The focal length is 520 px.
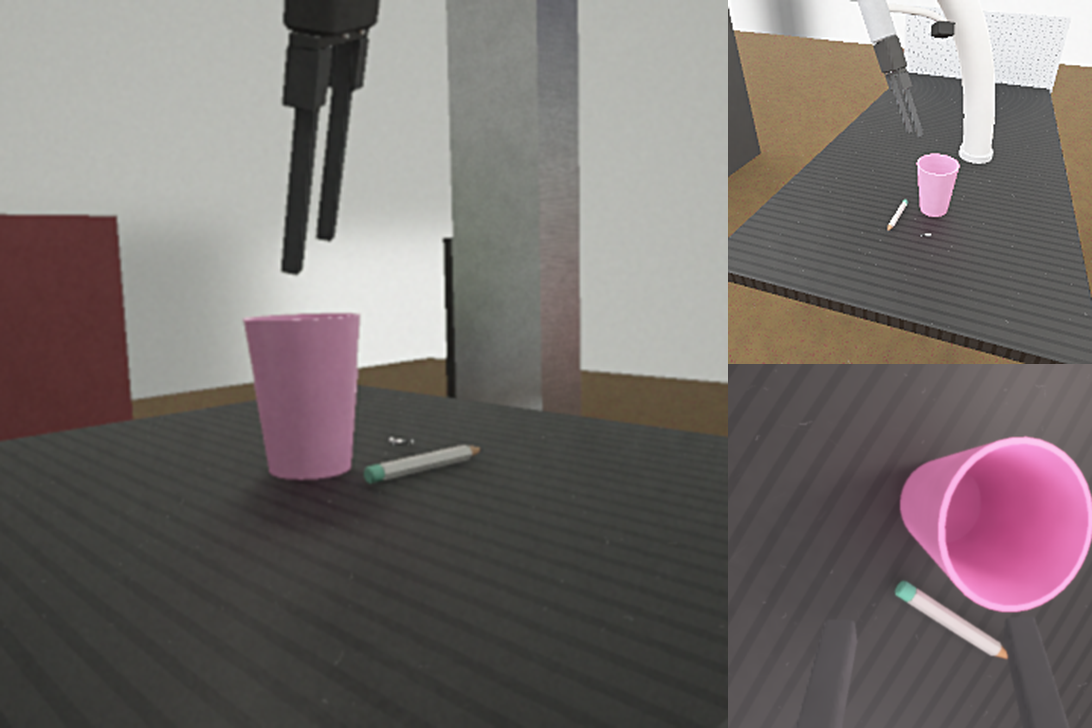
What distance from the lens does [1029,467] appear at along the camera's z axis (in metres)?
0.272

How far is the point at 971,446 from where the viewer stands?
342 millimetres

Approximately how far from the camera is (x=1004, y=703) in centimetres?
38.6

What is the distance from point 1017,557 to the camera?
0.291 meters

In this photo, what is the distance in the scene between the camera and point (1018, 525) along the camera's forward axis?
12.01 inches

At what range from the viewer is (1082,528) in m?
0.254
